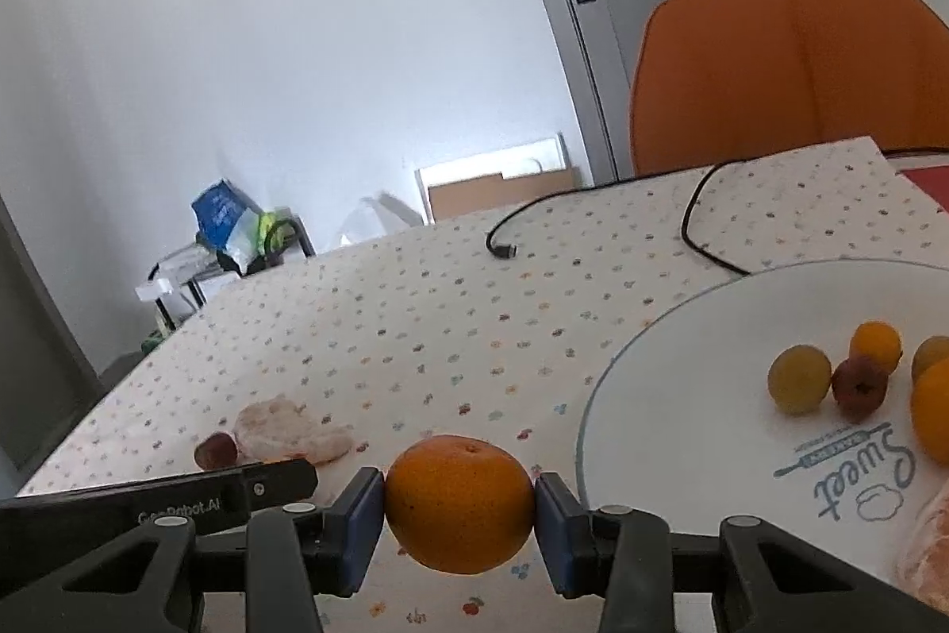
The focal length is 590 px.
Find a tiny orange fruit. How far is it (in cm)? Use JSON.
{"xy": [455, 495], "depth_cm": 12.2}
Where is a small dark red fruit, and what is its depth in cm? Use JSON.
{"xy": [862, 384], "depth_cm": 18.9}
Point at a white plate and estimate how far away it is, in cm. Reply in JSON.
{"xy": [685, 438], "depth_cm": 21.1}
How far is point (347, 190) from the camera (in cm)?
188.8
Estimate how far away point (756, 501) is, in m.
0.187
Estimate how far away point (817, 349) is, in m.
0.203
